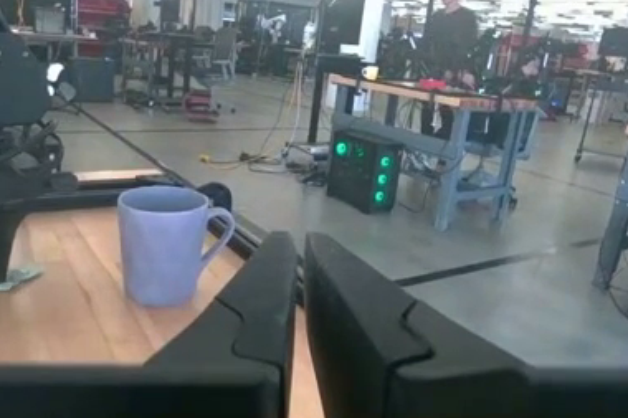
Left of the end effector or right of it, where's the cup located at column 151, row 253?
left
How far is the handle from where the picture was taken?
55 cm
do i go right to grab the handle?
no
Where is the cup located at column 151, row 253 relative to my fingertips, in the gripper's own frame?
10 cm left, 18 cm down and 35 cm forward
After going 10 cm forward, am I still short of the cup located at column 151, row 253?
yes
